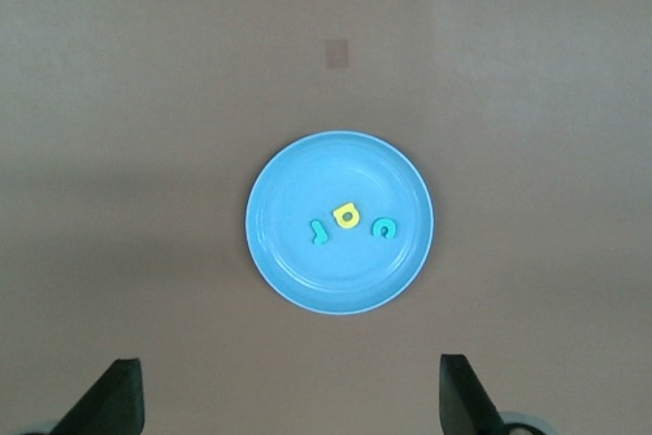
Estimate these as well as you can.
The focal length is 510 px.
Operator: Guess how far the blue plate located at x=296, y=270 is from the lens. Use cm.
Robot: About 55.6 cm.
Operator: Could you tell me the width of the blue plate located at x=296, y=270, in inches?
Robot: About 7.8 in.
